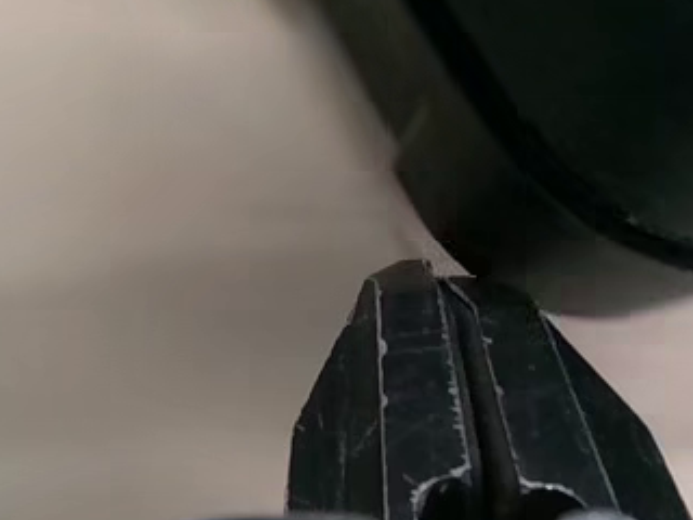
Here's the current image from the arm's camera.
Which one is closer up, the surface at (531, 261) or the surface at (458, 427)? surface at (458, 427)
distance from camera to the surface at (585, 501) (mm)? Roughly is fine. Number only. 61
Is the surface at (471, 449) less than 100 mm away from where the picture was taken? yes
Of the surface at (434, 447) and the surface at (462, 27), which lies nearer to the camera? surface at (434, 447)
